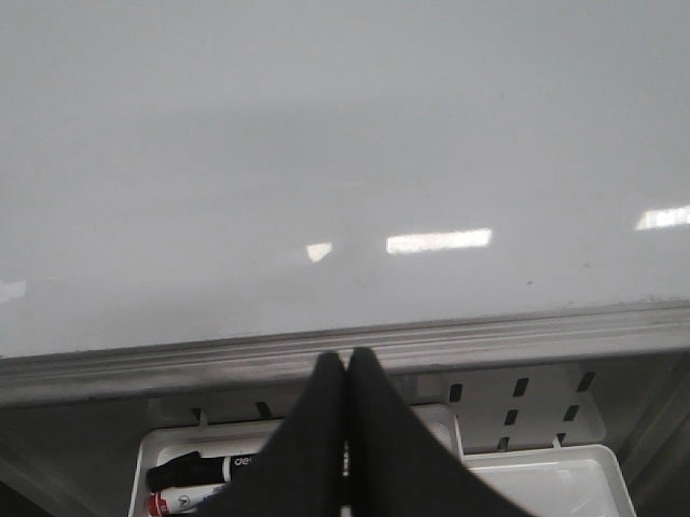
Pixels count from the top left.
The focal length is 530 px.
- In this photo, does the spot at pixel column 400, row 166 lie less than 0.4 m from the point the shot was taken from? (yes/no)
- yes
- Next: the spot at pixel column 642, row 432 or the spot at pixel column 319, row 449, which is closer to the camera?
- the spot at pixel column 319, row 449
- Report the point-to-point distance between the spot at pixel column 193, row 350 and the spot at pixel column 319, row 449. Report lengths in meters.
- ~0.140 m
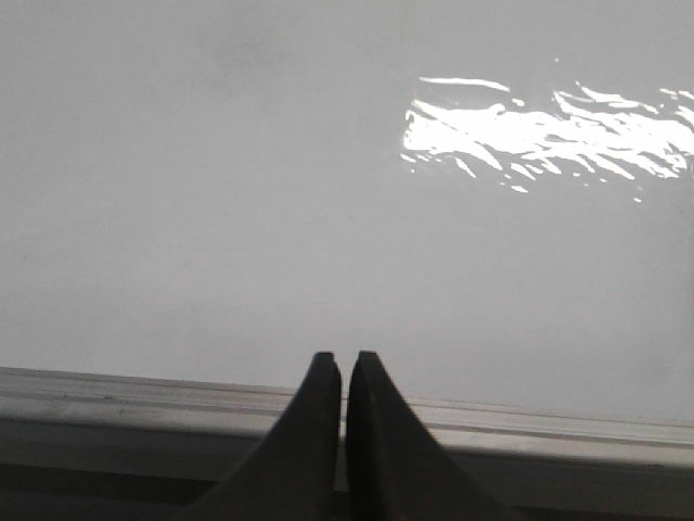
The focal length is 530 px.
- In this photo, does the spot at pixel column 381, row 329 lie less than 0.5 m from the point the shot was taken from? (yes/no)
- yes
- Report the point-to-point distance between the spot at pixel column 381, row 329 and the spot at pixel column 20, row 332. Report lengths in meters.
- ~0.151 m
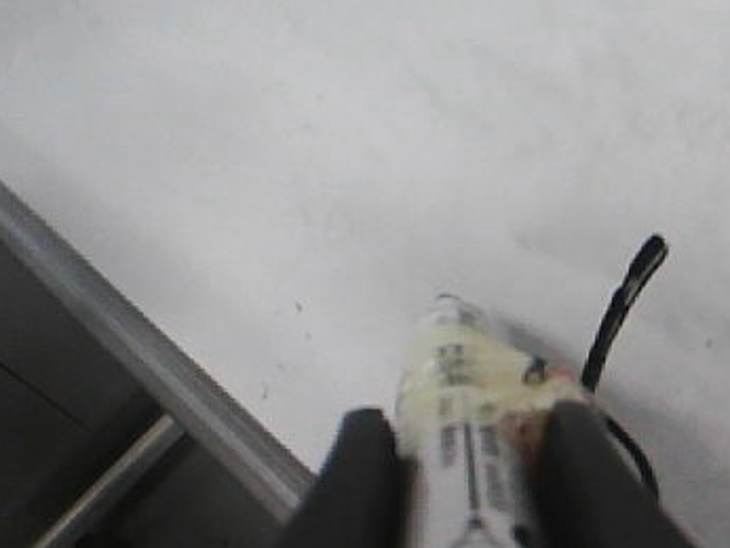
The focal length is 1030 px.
- In this photo, does the spot at pixel column 661, row 296 lie less than 0.1 m from the point the shot was taken from? (yes/no)
- no
- Report the point-to-point distance between the spot at pixel column 524, row 418 and the spot at pixel column 131, row 110. Report lengths in meters.
- ~0.241 m
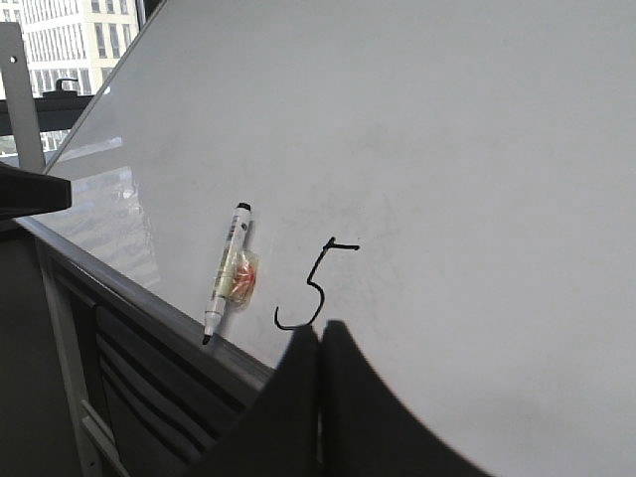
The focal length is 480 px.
- In this photo, does the spot at pixel column 484, row 422 lie less than 0.2 m from the point the shot was taken from? (yes/no)
- no
- Report the point-to-point distance between the spot at pixel column 484, row 422 and the spot at pixel column 261, row 60. Report lengths in meters.
- ~0.478 m
